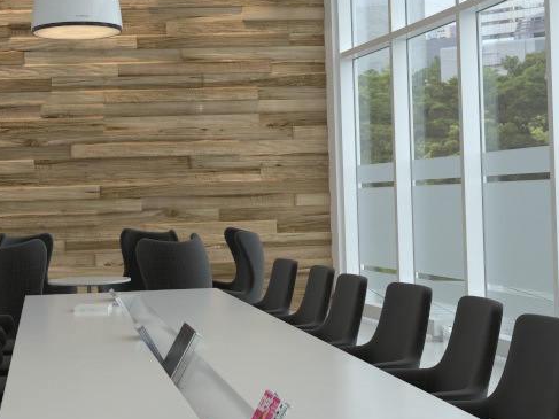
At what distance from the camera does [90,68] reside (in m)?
12.5

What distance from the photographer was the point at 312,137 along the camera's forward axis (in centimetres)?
1301

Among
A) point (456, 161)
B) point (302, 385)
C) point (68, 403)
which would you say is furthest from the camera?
point (456, 161)

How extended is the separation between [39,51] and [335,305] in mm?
7403

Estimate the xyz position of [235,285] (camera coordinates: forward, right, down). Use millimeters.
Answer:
(10298, -444, 763)

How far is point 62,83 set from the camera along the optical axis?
12427 millimetres

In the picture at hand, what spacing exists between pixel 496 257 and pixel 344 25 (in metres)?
4.34

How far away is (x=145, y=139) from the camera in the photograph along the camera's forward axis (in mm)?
12593

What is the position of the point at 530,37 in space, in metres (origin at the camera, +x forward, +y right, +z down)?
(8.87, 2.10, -1.45)

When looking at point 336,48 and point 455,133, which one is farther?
point 336,48

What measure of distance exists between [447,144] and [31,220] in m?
5.12

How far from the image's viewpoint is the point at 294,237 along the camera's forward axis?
12955 millimetres

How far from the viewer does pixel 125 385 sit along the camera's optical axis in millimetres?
3895

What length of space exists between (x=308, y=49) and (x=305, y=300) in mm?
6516

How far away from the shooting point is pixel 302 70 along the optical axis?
1300 cm

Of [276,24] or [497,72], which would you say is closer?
[497,72]

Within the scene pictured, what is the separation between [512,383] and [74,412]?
66.3 inches

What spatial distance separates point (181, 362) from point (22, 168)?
8123 millimetres

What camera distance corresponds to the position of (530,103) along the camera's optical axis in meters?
8.91

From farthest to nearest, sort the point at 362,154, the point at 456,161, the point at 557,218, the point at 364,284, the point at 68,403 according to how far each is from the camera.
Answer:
1. the point at 362,154
2. the point at 456,161
3. the point at 557,218
4. the point at 364,284
5. the point at 68,403

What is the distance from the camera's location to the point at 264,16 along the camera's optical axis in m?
12.9

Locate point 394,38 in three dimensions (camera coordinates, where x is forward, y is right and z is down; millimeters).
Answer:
(11234, 1231, -1856)

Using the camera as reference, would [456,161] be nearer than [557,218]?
No
